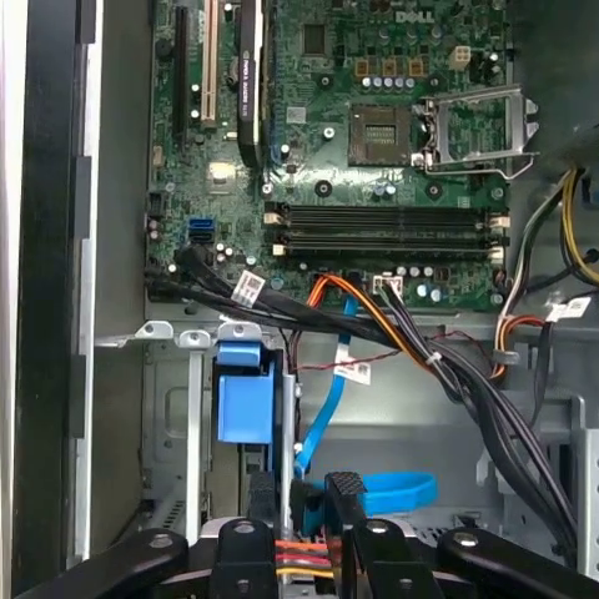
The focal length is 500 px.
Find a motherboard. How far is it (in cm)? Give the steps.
Location: (311, 124)
Endpoints: (151, 144), (495, 156)
Size in pixels = sqrt((495 - 151)^2 + (156 - 144)^2) = 344 px
Physical size: about 23.2 cm
Depth = focal length * physical size / size in pixels = 500 * 23.2 / 344 = 33.7 cm
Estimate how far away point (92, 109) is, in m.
0.193
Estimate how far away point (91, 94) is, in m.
0.193
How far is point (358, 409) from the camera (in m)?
0.356
